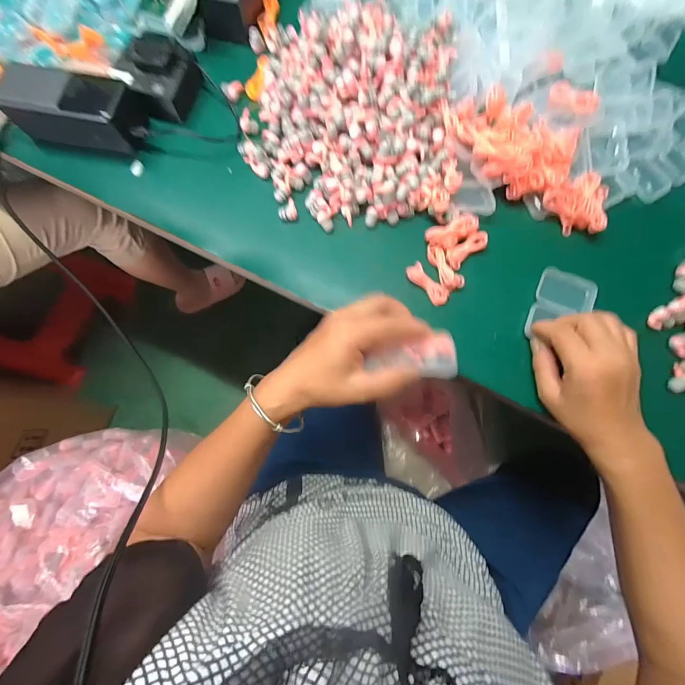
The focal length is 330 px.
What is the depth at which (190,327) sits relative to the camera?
1.130 m

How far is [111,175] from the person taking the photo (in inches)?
14.65

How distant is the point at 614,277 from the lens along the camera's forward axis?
40.2 cm

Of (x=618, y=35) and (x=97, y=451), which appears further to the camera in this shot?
(x=97, y=451)

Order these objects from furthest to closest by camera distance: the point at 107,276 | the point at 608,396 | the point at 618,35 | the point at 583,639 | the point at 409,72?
the point at 107,276
the point at 583,639
the point at 618,35
the point at 409,72
the point at 608,396

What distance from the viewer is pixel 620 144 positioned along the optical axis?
0.351 m

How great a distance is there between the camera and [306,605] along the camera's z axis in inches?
8.47

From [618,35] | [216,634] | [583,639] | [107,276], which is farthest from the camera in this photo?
[107,276]

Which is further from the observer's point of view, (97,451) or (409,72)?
(97,451)

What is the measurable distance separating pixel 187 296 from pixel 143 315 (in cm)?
16.1

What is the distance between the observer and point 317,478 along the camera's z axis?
40.3 centimetres

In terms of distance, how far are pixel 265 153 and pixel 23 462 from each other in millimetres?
674

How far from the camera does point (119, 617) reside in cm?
18.0

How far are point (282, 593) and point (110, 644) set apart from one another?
0.313 ft

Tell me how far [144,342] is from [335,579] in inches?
39.39

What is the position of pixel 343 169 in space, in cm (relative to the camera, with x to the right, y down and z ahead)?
(0.1, -18.2, 35.1)

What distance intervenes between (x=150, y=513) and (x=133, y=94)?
41.9 cm

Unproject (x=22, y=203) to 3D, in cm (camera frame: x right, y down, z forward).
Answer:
(-54.4, -23.7, 57.0)

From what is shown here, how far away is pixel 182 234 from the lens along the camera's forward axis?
35.5 centimetres

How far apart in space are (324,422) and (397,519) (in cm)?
26.9

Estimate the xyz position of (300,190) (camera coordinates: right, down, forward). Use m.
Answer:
(-0.047, -0.167, 0.368)

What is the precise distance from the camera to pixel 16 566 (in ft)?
1.872
